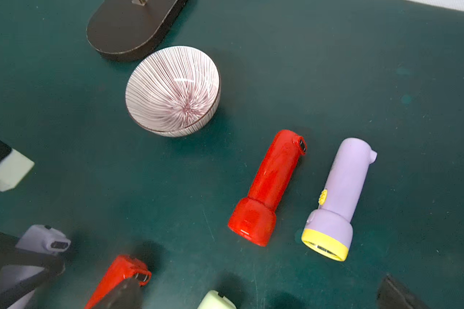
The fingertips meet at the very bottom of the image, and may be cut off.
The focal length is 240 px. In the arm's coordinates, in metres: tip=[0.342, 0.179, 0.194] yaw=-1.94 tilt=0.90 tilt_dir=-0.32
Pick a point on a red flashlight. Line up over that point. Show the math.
Red flashlight: at (266, 188)
Where the gripper would land: (266, 280)
Offset right in the picture ≈ 0.001 m
Offset up in the picture ≈ 0.083 m
Picture right, in the arm's axes = (cos(yaw), sin(yaw)) = (cos(-1.94), sin(-1.94)) = (-0.361, -0.933)
Picture up, in the arm's axes = (-sin(yaw), cos(yaw)) = (0.933, -0.361)
Move = offset right × picture right + offset up × picture up = 0.001 × (-0.361, -0.933) + 0.083 × (0.933, -0.361) = (0.077, -0.031) m
New position = tip + move = (0.342, 0.179) + (0.077, -0.031) = (0.419, 0.148) m
Length of the move = √(0.077² + (-0.031)²) = 0.083 m
Lined up to begin with (within 0.02 m)? 0.083 ≥ 0.02, so no
